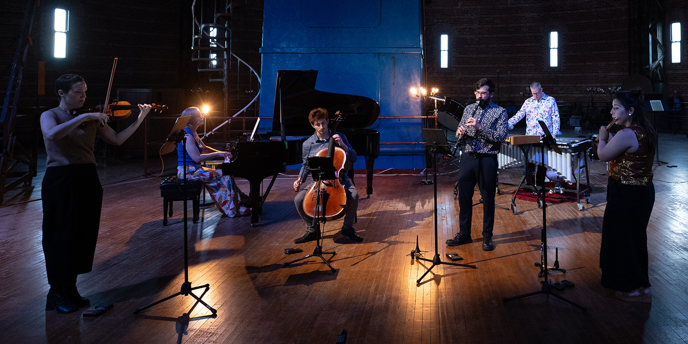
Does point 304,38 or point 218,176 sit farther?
point 304,38

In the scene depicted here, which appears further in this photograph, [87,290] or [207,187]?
[207,187]

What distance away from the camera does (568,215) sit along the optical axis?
5.87 m

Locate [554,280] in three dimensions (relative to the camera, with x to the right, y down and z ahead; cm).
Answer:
(163, 84, 373)

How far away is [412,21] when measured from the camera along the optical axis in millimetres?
10016

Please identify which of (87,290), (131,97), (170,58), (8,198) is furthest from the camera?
(170,58)

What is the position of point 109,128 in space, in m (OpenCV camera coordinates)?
(-1.64, -0.30, 3.36)

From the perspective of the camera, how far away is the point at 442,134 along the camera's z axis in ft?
15.5

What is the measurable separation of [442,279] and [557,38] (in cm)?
1740

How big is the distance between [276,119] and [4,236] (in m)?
3.14

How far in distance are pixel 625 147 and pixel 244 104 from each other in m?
14.2

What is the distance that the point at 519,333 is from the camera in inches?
112

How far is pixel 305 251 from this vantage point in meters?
4.57

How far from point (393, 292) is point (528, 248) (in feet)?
5.72

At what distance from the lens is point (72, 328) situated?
2955 mm

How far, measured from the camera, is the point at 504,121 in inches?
172

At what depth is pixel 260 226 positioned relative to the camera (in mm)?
5551

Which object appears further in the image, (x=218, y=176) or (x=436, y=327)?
(x=218, y=176)

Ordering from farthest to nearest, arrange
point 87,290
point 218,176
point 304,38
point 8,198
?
point 304,38 > point 8,198 > point 218,176 > point 87,290

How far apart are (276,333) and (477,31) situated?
17.9 m

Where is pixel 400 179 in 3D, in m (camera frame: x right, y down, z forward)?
(1.04, 0.14, 8.85)

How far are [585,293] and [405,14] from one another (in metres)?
7.78

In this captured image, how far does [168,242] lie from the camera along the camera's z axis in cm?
490
